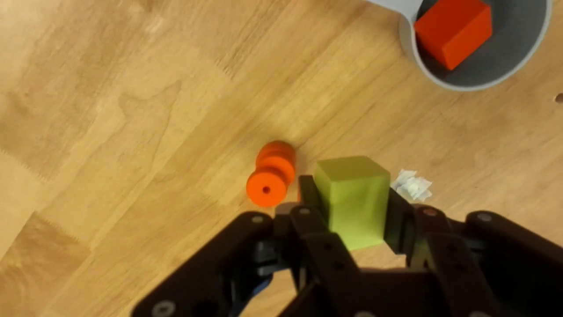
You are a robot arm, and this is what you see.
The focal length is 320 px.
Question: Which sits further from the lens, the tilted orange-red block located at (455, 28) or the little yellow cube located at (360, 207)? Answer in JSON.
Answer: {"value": "tilted orange-red block"}

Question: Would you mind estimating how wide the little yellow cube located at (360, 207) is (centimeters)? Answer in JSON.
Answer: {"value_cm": 2.8}

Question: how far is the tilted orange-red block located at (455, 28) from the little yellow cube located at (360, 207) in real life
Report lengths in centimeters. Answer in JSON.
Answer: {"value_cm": 13.5}

